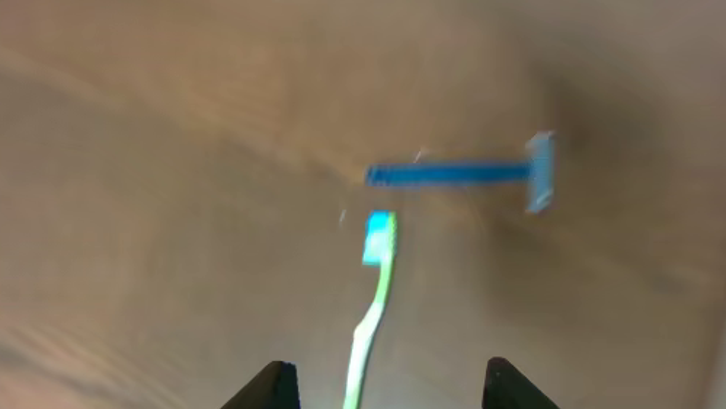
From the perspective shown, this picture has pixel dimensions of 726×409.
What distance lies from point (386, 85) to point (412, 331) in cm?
16.9

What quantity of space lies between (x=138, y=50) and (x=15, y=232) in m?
0.167

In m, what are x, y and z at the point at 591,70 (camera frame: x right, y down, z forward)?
(0.152, -0.089, 0.310)

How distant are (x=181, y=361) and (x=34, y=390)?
0.106 metres

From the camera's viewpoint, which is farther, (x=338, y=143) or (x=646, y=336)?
(x=338, y=143)

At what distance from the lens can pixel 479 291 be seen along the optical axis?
0.281 m

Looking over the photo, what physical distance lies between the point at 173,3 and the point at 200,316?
25.7cm

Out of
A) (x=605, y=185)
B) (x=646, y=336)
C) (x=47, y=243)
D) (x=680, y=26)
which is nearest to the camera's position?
(x=646, y=336)

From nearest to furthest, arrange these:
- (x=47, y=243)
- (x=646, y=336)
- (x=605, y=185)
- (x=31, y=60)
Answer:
(x=646, y=336) < (x=605, y=185) < (x=47, y=243) < (x=31, y=60)

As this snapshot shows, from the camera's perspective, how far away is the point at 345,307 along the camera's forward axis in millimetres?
293

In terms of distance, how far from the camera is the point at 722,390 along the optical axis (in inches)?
9.45

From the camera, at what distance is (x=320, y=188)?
320 millimetres

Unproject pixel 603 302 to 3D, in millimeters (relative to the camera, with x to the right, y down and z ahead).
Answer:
(139, 56, 266)

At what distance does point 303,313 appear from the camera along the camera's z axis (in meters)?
0.297

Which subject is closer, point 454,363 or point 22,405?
point 454,363

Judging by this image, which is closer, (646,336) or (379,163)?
(646,336)

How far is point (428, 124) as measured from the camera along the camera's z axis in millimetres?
319

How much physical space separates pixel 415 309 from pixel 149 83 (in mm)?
268

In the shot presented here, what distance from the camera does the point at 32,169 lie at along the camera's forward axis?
0.369 m

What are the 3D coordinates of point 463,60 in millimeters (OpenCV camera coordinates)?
(70, -100, 329)

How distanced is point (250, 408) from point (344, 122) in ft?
0.901

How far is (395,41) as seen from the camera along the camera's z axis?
0.344m

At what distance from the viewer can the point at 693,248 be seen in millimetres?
266
